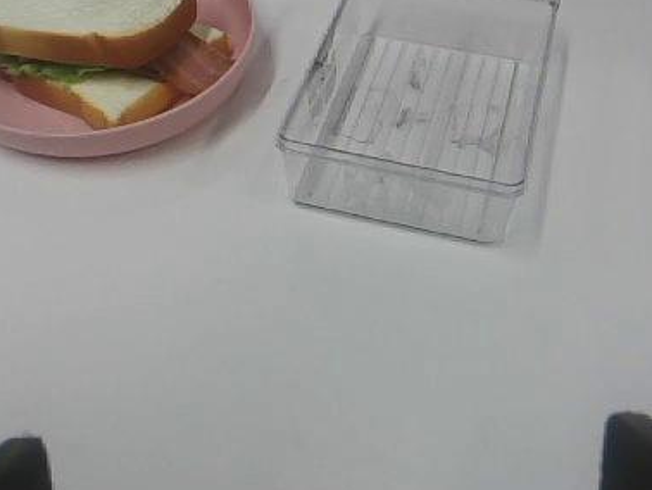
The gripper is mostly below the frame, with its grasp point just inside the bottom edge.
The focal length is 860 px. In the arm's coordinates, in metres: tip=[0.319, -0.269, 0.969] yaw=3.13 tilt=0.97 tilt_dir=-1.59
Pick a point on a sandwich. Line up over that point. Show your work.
Sandwich: pixel (92, 30)
Where the gripper would land: below the picture
Offset right in the picture ≈ -0.116 m
Offset up in the picture ≈ 0.353 m
Picture right, in the arm's axes = (cos(yaw), sin(yaw)) = (cos(3.13), sin(3.13)) = (-1.000, 0.012)
Picture up, in the arm's axes = (-sin(yaw), cos(yaw)) = (-0.012, -1.000)
Move = offset right * picture right + offset up * picture up = -0.116 * (-1.000, 0.012) + 0.353 * (-0.012, -1.000) = (0.112, -0.354) m
Target = tip + move = (0.319, -0.269) + (0.112, -0.354) = (0.431, -0.623) m
Distance to move = sqrt(0.112^2 + (-0.354)^2) = 0.371 m
Lined up to begin with (within 0.02 m)? 0.371 >= 0.02, so no
